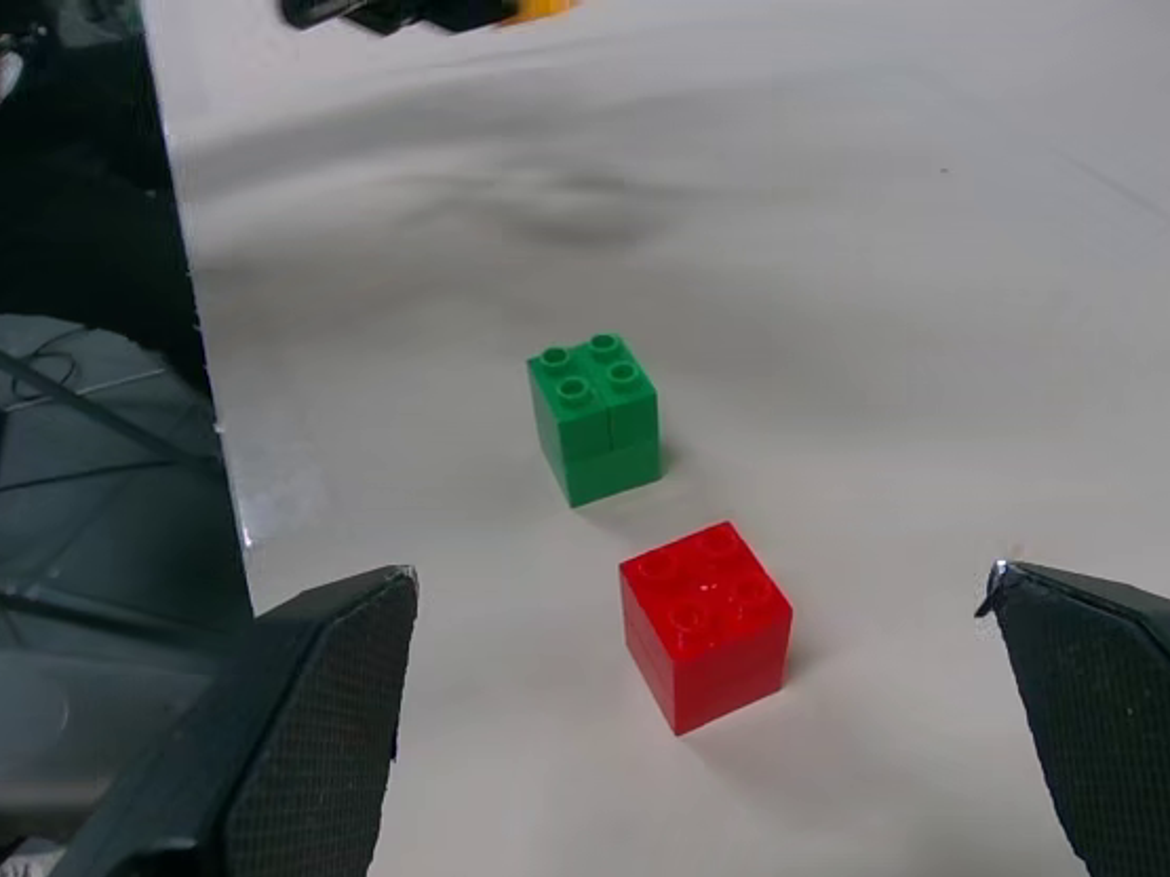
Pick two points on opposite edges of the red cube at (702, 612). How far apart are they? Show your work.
Physical size: about 4.4 cm
Edges: (670, 542), (745, 704)
Size in pixels = sqrt((745 - 670)^2 + (704 - 542)^2) = 179 px
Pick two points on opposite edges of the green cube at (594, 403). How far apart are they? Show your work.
Physical size: about 4.6 cm
Edges: (580, 345), (617, 492)
Size in pixels = sqrt((617 - 580)^2 + (492 - 345)^2) = 152 px
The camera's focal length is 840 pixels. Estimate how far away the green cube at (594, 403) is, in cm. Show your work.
Distance from the camera = focal length * physical size / size in pixels = 840 * 4.6 / 152 = 25.4 cm
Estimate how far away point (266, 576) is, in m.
0.244
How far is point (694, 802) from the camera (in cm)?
19.1
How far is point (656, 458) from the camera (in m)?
0.257
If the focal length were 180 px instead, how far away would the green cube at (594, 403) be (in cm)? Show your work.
Distance from the camera = focal length * physical size / size in pixels = 180 * 4.6 / 152 = 5.4 cm
